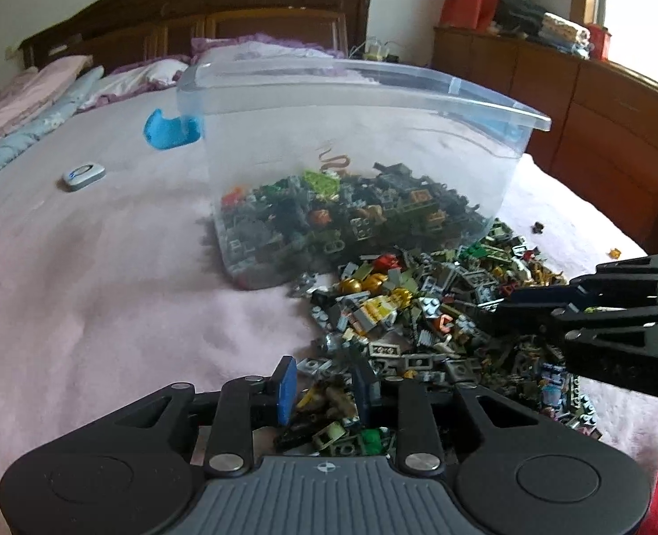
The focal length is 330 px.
[request] What is the Euclidean distance between the pink bedspread at (118, 291) and point (56, 213) in m? Tell me briefly.
[reply] approx 0.224 m
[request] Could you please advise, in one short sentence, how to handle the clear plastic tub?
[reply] Grip it firmly by the rim and keep it level so the small pieces inside don't spill.
[request] Along the viewing direction, how far away is the pink bedspread at (118, 291) in m? Tell me briefly.
[reply] 0.218 m or so.
[request] How far off is the dark wooden headboard at (212, 24) from point (229, 325) in m? Tell me briefly.
[reply] I get 1.808 m.
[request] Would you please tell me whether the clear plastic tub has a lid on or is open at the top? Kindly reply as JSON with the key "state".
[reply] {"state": "open"}
[request] The dark wooden headboard at (212, 24) is how far from the camera in m? Tell me briefly.
[reply] Maybe 1.319 m.
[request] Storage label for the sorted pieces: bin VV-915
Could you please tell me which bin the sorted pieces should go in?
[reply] Bin VV-915
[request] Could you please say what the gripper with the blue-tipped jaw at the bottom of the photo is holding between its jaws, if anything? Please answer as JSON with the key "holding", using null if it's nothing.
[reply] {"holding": null}
